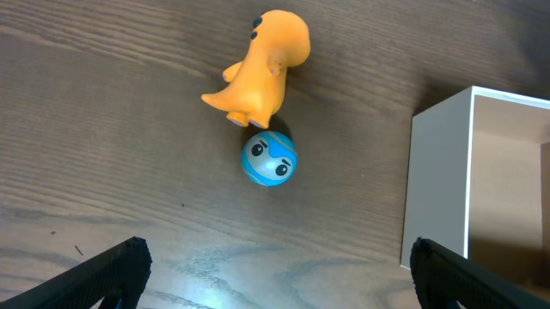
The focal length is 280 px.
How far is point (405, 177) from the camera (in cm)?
34.5
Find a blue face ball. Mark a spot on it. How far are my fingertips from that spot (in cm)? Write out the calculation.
Where the fingertips would meet: at (274, 253), depth ~ 9.5 cm
Blue face ball: at (270, 157), depth ~ 27.1 cm
Forward = object depth - fingertip depth = 27.1 - 9.5 = 17.6 cm
Right of the fingertips ~ -0.6 cm
Down from the fingertips ~ -3.1 cm
Distance = sqrt(forward**2 + right**2 + down**2) = sqrt(17.6**2 + (-0.6)**2 + (-3.1)**2) = 17.9 cm
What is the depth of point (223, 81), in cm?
34.2
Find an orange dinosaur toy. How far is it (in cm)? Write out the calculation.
Location: (251, 98)
Edge pixels: (229, 119), (299, 17)
Size in the image = sqrt((299 - 229)**2 + (119 - 17)**2) = 124 px
Actual size ~ 13.5 cm
Depth = focal length * actual size / size in the image = 280 * 13.5 / 124 = 30.5 cm
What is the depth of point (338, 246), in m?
0.324
